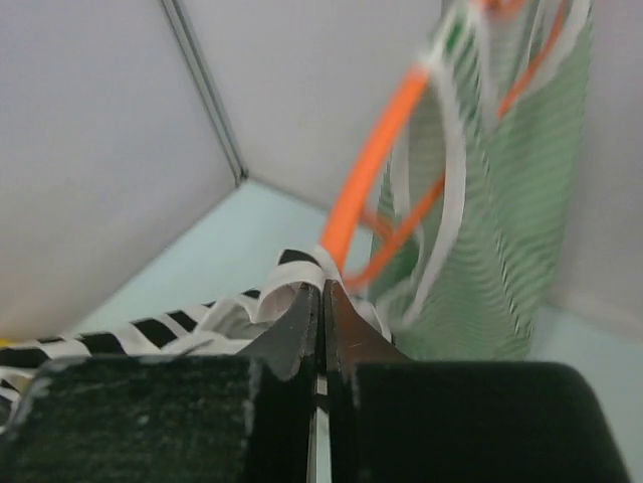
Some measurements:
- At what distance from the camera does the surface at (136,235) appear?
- 81.2 cm.
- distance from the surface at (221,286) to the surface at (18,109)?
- 40.7 cm.
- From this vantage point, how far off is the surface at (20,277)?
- 66.8 cm.
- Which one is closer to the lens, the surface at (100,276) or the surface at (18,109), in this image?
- The surface at (18,109).
